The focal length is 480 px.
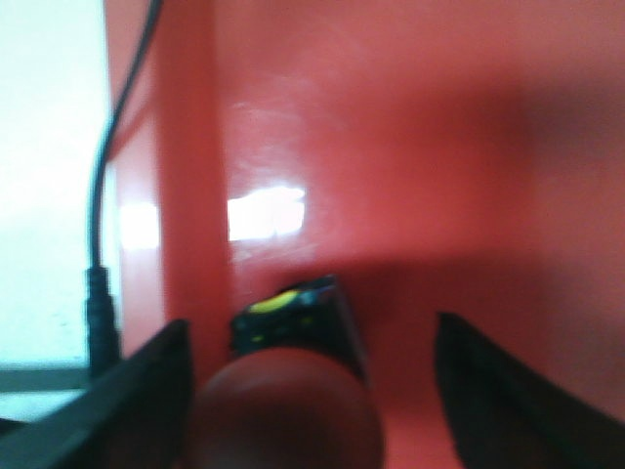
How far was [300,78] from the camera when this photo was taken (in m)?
0.16

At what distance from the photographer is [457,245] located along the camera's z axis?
15.7 centimetres

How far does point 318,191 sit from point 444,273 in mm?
49

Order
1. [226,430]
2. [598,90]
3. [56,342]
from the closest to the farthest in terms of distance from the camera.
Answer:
[226,430] < [598,90] < [56,342]

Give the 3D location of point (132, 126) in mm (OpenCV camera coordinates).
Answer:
(-48, -26, 132)

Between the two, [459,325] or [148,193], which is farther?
[148,193]

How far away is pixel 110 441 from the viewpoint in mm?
72

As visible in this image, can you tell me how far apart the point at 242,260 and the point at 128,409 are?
8.5 cm

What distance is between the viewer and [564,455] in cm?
6.2

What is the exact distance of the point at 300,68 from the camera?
15.7 centimetres

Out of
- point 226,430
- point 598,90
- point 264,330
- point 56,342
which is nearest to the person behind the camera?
point 226,430

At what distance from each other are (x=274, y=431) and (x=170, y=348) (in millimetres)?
28

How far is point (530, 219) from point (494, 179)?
1.7 cm

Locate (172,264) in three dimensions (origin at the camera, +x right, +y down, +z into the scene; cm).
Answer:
(-3.9, 1.2, 13.8)

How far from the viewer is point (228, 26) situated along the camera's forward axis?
0.16 m

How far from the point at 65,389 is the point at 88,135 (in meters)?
0.09

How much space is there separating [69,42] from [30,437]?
5.40 inches

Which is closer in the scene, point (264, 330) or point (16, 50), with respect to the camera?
point (264, 330)

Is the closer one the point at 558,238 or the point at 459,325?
the point at 459,325

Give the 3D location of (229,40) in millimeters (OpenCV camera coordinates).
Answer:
(-26, -59, 157)

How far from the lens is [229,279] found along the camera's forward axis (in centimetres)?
16.2

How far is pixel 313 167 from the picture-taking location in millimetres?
159

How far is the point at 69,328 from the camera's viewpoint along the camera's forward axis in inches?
6.76
